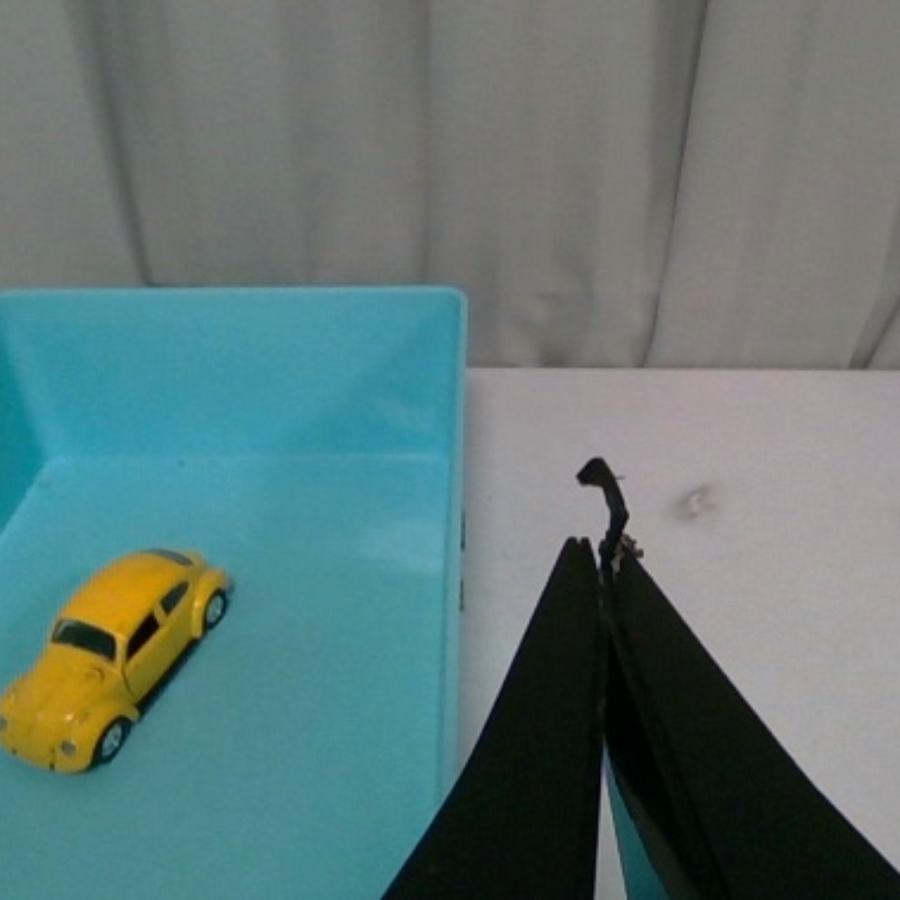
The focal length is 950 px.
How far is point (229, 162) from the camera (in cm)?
51.2
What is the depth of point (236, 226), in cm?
53.8
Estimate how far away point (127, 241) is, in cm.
53.7
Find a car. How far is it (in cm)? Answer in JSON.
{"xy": [150, 604], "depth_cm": 37.9}
